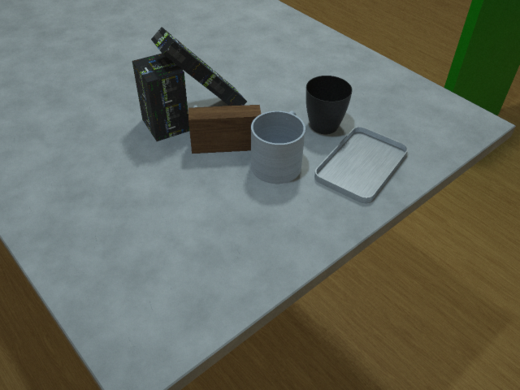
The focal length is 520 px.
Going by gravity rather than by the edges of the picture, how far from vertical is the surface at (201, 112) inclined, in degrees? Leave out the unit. 90
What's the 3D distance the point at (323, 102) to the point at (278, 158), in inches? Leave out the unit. 5.8
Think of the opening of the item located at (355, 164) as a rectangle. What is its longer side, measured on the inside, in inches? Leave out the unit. 6.4
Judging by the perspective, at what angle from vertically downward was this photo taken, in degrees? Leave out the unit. 44
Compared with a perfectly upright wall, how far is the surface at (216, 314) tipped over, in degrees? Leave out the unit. 90
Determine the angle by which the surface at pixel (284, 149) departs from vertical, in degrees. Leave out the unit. 0
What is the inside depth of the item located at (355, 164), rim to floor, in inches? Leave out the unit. 0.4
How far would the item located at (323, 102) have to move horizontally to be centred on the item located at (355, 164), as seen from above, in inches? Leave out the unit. 4.9
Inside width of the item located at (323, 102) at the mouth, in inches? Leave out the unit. 3.2
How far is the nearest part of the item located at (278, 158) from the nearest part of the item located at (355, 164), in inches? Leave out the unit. 1.0
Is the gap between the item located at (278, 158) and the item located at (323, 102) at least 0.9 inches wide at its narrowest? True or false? True.
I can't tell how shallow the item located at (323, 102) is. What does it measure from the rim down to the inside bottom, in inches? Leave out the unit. 3.2
